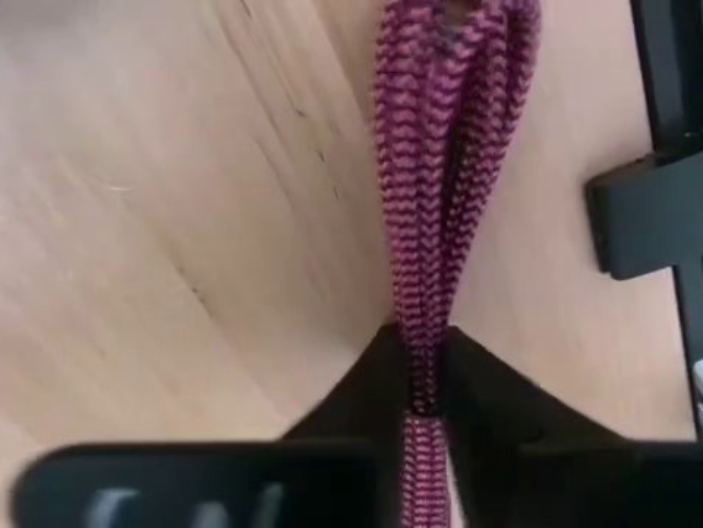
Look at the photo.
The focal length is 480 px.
### What's the distance to the surface at x=214, y=377 from the camera position in cm? Answer in JSON.
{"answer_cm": 10.6}

### Could you estimate how far the surface at x=416, y=55 is from the camera in cm? Answer in JSON.
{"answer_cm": 8.3}

### In the actual world, the surface at x=489, y=213 is how far from the surface at x=107, y=431 in cm? Answer in JSON.
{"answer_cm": 9.7}

### What's the range from the camera to the surface at x=489, y=213 in cm? Answer in JSON.
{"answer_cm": 10.2}

### Give me the range from the camera to the surface at x=107, y=431. Report lengths in cm. Answer in JSON.
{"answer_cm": 10.7}

### Is the surface at x=210, y=430 less than 20 cm away from where the picture was taken? Answer in JSON.
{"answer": true}

